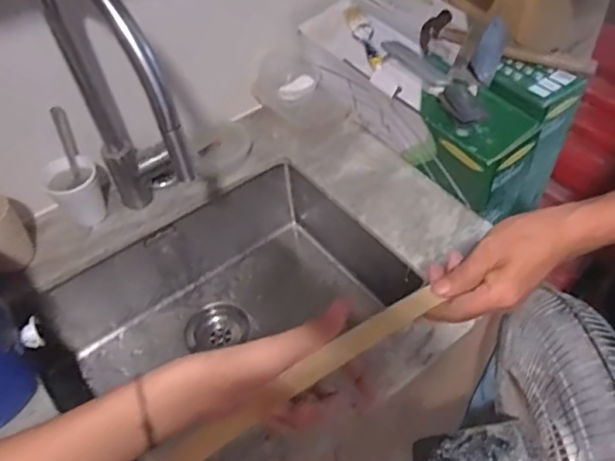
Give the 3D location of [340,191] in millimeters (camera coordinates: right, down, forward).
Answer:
(60, -64, 909)

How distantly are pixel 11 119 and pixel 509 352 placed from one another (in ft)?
2.461

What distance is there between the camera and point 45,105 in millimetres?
829

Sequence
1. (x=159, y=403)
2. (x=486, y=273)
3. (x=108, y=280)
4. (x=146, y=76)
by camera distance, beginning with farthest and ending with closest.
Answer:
(x=108, y=280), (x=146, y=76), (x=486, y=273), (x=159, y=403)

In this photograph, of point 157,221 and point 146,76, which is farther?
point 157,221

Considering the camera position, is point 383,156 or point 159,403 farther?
point 383,156

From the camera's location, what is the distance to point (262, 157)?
37.92 inches

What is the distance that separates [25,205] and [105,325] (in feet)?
0.791

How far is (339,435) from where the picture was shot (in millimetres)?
664

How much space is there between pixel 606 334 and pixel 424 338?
0.257m

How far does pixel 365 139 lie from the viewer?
0.982 meters

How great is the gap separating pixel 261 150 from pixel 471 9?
18.43 inches

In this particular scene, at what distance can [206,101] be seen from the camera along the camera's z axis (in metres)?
0.978

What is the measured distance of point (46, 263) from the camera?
868 millimetres

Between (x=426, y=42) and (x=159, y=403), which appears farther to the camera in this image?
(x=426, y=42)

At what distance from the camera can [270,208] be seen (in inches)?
44.45

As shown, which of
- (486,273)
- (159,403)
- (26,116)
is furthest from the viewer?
(26,116)

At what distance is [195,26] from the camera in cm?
89.8

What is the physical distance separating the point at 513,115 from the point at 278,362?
0.576m

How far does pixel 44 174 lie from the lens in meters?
0.862

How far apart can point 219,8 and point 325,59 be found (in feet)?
0.617

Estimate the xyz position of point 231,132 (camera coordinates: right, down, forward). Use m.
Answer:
(-0.125, -0.168, 0.958)

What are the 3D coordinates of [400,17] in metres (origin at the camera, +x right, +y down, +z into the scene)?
(0.169, -0.376, 0.956)
